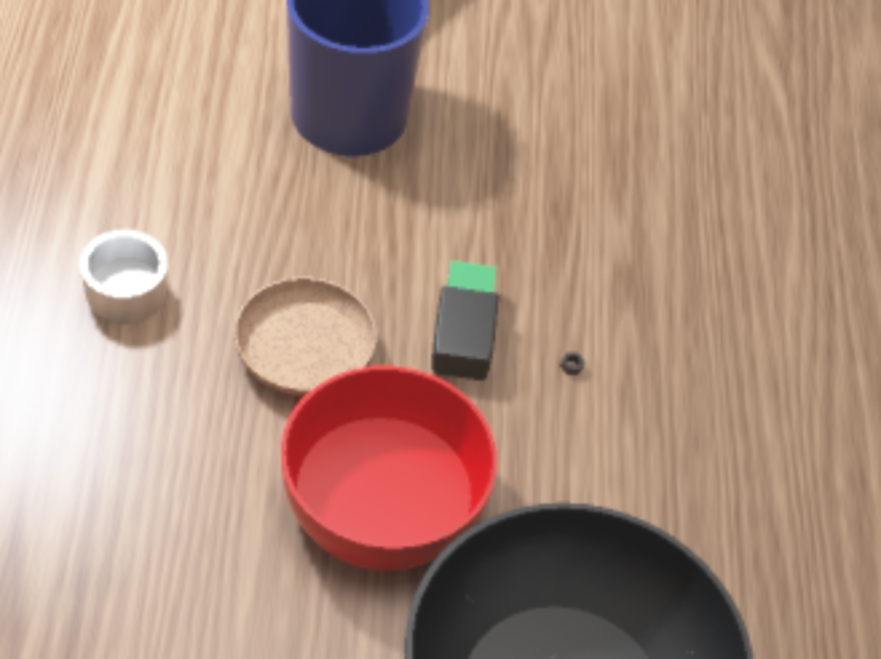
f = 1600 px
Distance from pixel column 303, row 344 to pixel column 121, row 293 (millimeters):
85
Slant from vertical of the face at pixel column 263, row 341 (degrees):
89
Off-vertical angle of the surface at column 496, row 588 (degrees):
47
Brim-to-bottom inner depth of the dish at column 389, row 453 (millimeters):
29
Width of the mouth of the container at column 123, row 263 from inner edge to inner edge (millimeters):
33
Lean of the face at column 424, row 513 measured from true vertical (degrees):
90
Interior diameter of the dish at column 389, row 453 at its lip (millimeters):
87
